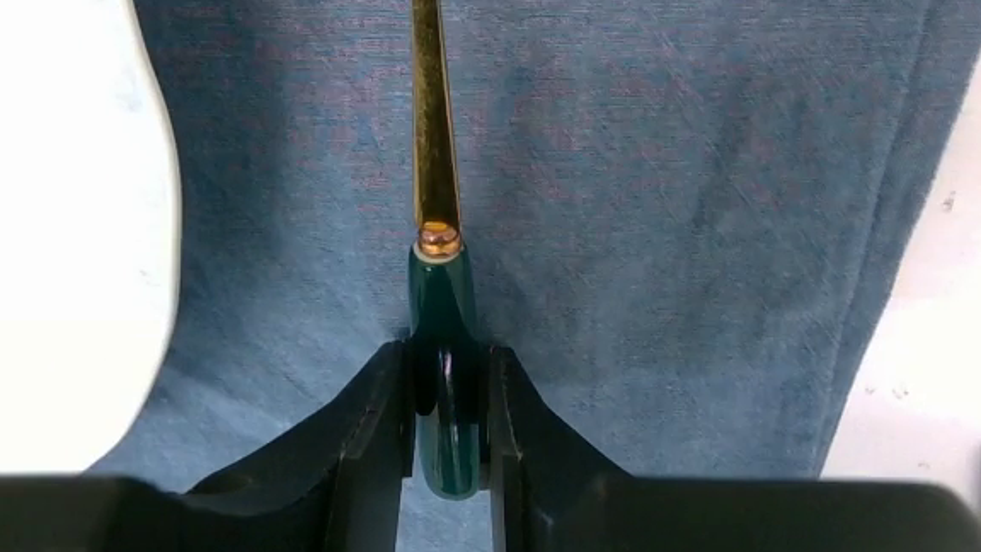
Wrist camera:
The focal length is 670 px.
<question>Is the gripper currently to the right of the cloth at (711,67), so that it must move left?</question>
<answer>No.</answer>
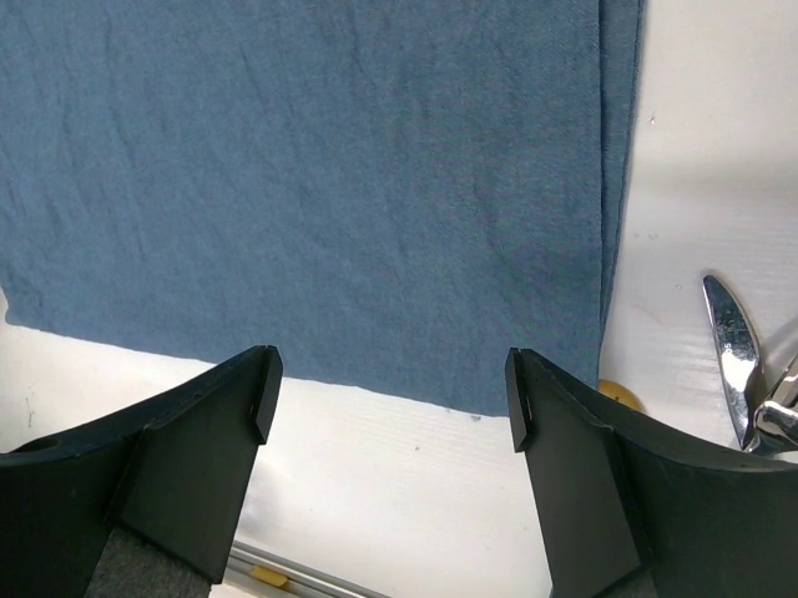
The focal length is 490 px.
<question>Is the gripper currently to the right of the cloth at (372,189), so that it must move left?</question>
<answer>Yes.</answer>
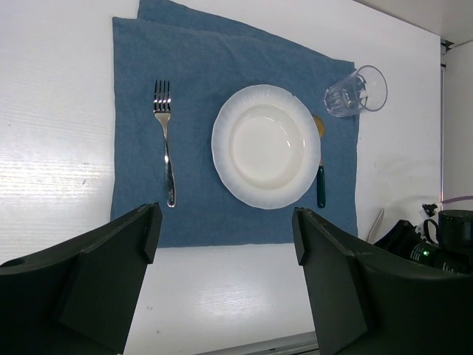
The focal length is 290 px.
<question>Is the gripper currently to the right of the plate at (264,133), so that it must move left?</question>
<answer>No.</answer>
